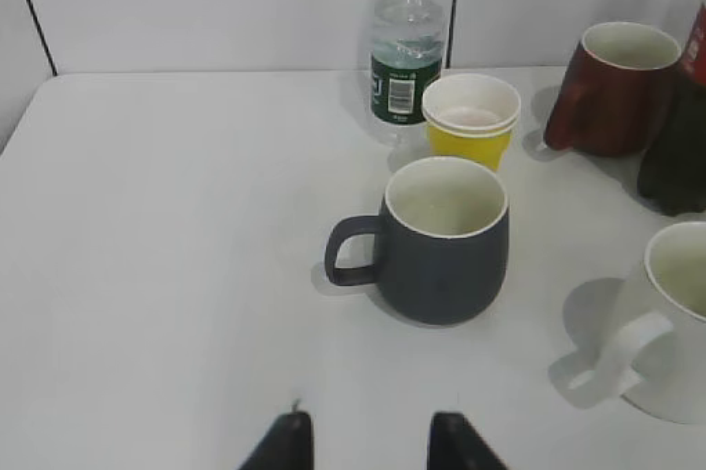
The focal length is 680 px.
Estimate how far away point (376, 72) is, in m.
0.55
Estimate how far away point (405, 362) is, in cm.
42.5
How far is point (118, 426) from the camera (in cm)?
39.5
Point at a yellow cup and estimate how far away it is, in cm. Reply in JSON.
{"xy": [470, 109], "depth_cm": 52.4}
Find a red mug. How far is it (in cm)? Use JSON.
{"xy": [611, 104], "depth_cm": 53.5}
